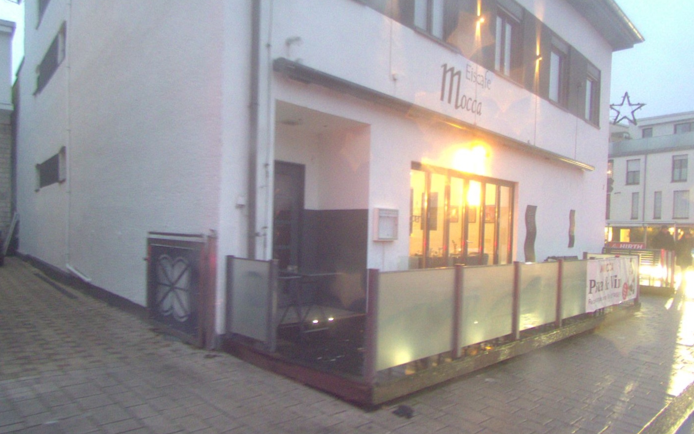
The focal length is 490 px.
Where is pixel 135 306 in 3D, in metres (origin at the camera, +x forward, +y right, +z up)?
(7.66, -3.46, -1.41)

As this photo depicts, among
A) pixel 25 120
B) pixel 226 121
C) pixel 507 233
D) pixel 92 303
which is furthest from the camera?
pixel 25 120

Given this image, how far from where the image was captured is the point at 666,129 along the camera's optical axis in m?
50.0

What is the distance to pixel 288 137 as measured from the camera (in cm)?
765

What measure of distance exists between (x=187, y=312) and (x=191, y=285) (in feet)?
1.64

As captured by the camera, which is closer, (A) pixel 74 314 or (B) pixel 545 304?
(B) pixel 545 304

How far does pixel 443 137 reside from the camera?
9089 millimetres

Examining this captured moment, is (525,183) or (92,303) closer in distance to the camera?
(92,303)

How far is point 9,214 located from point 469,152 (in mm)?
20599

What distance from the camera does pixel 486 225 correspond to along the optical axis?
498 inches

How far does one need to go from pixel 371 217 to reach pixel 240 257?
8.27 feet

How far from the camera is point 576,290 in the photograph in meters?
8.06

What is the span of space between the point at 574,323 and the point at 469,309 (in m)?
2.85

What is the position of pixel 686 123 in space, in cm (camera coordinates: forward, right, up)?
(4922, 3080, 814)

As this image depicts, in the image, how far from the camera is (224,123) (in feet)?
18.0

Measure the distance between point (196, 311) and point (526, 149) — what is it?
8.77 metres

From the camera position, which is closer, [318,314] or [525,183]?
[318,314]

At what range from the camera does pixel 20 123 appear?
19.6 metres

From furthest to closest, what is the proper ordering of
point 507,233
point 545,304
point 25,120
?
point 25,120 > point 507,233 > point 545,304

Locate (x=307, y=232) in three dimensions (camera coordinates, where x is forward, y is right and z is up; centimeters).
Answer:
(794, -64, -24)

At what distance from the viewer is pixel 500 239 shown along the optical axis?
12.2 m

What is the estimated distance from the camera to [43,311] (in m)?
7.63

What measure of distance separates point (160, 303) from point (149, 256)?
25.8 inches
